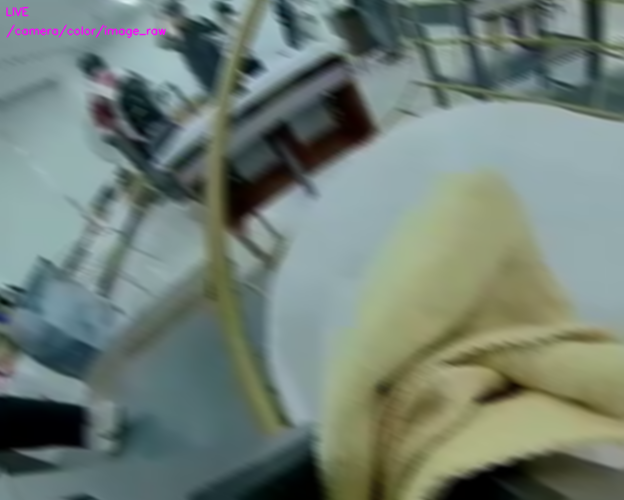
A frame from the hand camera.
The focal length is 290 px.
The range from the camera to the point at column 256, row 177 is 123.9 centimetres.
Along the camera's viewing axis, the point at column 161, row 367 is 106.7 centimetres out.
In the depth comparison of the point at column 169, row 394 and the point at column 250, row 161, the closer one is the point at column 169, row 394.
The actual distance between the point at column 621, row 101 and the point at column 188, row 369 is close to 184.5 centimetres.
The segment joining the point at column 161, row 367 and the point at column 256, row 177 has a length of 83.4 centimetres.
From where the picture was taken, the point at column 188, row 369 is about 96.4 centimetres away.
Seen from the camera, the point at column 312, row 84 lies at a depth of 75.8 centimetres.
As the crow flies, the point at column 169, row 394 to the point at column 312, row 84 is 107.5 centimetres.
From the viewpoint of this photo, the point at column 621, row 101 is 63.5 centimetres away.
